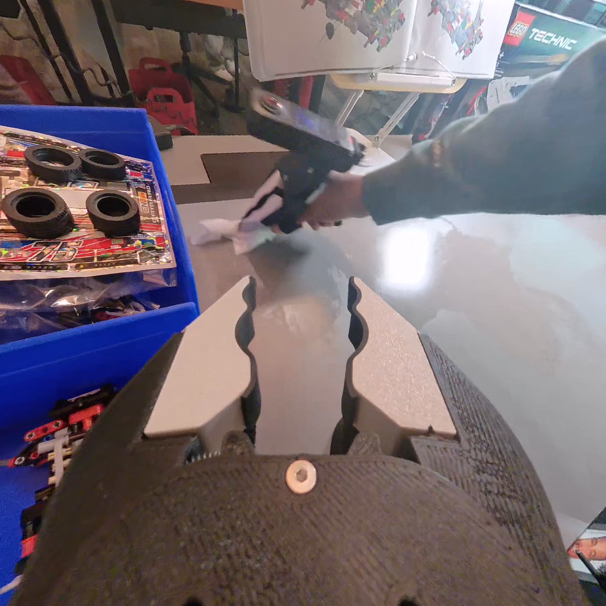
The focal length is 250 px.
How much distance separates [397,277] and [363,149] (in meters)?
0.196

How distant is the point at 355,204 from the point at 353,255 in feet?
0.355

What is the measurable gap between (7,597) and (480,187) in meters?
0.477

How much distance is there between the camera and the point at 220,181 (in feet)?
1.447

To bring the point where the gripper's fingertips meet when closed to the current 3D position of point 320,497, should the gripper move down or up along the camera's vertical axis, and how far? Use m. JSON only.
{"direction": "down", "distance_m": 0.051}

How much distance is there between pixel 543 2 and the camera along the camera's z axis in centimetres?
48.4

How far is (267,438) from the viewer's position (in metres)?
0.250

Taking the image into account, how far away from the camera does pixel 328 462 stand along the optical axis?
52 mm

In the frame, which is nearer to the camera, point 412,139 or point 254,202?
point 254,202

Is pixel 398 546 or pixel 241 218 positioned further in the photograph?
pixel 241 218

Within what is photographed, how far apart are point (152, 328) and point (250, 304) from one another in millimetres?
117

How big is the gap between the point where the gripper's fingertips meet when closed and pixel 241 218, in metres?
0.297

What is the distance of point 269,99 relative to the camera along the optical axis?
0.779 feet

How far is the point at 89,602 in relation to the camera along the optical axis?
36mm

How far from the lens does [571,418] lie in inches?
12.89

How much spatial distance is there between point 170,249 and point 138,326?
0.363 feet

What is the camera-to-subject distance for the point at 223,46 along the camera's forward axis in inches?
92.40

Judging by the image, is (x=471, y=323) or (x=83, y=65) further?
(x=83, y=65)

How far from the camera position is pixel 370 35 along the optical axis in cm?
35.2

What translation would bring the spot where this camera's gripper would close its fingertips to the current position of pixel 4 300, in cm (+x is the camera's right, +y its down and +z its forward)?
(-24.0, 1.3, 5.2)

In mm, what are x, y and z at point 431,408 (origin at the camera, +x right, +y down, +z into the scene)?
(34, 28, 67)

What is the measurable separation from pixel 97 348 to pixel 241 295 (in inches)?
5.97

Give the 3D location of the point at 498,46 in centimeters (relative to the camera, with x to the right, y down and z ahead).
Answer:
(36.7, -47.9, 47.6)

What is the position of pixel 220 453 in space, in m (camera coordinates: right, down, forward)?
(-0.022, 0.040, 0.068)

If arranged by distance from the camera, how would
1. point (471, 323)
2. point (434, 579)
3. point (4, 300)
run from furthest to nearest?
point (471, 323), point (4, 300), point (434, 579)

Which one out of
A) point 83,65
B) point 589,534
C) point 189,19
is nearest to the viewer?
point 589,534

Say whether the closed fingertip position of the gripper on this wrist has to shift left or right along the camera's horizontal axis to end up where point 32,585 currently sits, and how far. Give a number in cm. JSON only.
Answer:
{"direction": "left", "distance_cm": 4.3}
